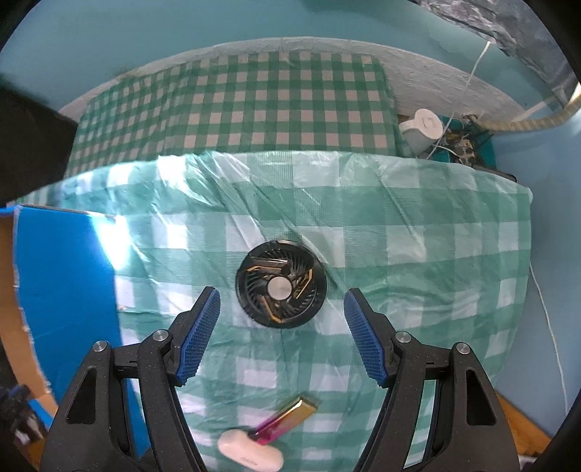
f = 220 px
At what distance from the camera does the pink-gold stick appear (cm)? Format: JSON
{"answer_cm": 15.0}

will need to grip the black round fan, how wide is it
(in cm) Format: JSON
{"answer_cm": 5.7}

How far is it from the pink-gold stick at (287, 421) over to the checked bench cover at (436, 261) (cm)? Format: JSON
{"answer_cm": 19.1}

